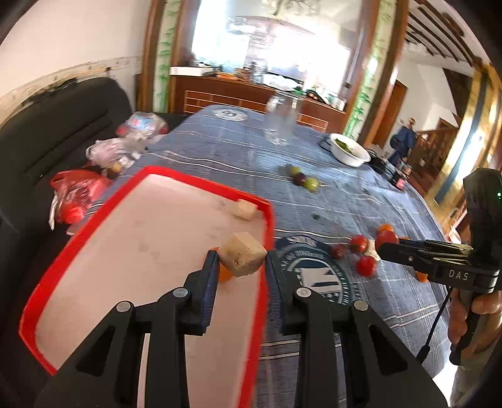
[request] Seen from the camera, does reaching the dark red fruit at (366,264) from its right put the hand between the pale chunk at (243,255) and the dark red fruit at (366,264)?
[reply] no
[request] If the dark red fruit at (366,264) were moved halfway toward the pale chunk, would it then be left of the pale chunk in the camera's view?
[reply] no
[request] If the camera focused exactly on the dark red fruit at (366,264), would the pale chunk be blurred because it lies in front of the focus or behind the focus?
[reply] in front of the focus
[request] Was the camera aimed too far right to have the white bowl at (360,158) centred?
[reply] no
